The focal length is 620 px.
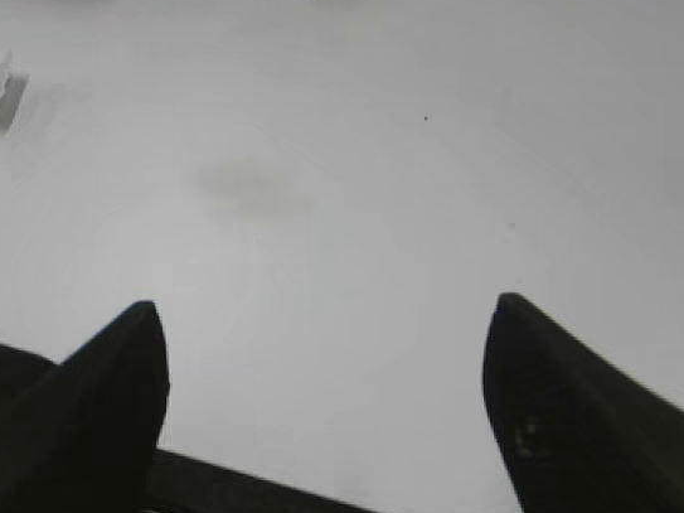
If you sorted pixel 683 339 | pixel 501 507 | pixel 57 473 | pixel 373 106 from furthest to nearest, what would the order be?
pixel 373 106
pixel 683 339
pixel 501 507
pixel 57 473

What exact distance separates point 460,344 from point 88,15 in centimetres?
29.6

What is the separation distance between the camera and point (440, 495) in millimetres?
295

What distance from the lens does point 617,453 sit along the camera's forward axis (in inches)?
2.95

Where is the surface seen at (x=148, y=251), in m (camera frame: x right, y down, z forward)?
(-0.102, -0.003, 0.326)

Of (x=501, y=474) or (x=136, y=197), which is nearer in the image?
(x=501, y=474)

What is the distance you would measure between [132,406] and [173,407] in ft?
0.68

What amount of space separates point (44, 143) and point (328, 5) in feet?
0.63

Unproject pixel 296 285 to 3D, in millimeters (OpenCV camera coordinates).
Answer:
(-24, 15, 325)

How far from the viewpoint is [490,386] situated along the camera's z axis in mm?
120

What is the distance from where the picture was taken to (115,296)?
1.038 feet

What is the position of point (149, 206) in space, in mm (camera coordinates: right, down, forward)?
(-105, -27, 335)

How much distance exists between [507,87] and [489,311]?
0.14 metres

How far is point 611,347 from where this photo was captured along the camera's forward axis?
0.33 meters

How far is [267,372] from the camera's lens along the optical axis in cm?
30.9

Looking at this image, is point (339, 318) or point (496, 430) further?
point (339, 318)

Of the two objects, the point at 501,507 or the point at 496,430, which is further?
the point at 501,507

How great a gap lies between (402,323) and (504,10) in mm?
222

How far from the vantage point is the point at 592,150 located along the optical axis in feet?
1.20

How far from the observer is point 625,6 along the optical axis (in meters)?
0.41

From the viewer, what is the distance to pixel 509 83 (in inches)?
14.90

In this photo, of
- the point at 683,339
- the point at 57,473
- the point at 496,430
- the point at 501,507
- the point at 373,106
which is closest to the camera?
the point at 57,473

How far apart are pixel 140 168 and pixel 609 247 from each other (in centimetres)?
26.4
